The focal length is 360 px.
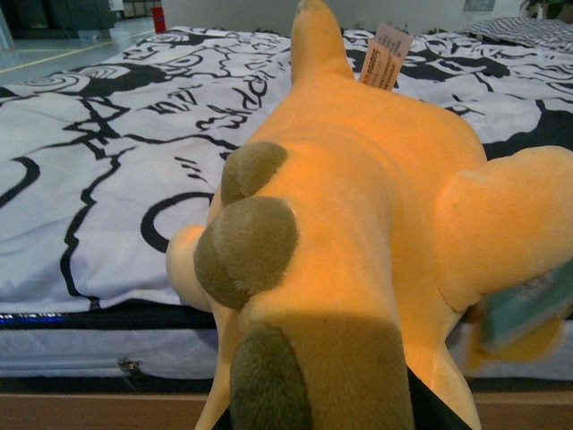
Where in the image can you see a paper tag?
(388, 55)

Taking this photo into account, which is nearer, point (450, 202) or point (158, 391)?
point (450, 202)

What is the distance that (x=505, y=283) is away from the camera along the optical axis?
0.133 metres

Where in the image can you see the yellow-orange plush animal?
[358,206]

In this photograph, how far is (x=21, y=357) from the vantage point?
24.8 centimetres

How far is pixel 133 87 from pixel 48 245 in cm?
44.1

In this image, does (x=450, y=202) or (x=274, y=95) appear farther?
(x=274, y=95)

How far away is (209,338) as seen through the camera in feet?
0.784

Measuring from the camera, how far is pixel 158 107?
0.462m

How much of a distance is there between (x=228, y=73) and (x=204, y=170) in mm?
480

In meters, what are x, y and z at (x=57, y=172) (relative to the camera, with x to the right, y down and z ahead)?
(-0.193, -0.039, 0.297)

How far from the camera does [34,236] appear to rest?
0.241 m

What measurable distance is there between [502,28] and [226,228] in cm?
154.3

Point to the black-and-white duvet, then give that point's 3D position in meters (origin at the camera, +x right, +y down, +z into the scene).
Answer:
(98,152), at (-0.183, -0.064, 0.346)

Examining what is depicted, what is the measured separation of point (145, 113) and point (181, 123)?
5.7cm

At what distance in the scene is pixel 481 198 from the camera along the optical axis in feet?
0.430

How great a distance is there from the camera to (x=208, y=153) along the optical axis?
346 mm

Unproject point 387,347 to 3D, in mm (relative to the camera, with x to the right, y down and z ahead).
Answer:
(18, 23, 64)

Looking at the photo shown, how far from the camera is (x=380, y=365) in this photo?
62 mm

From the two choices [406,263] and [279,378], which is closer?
[279,378]
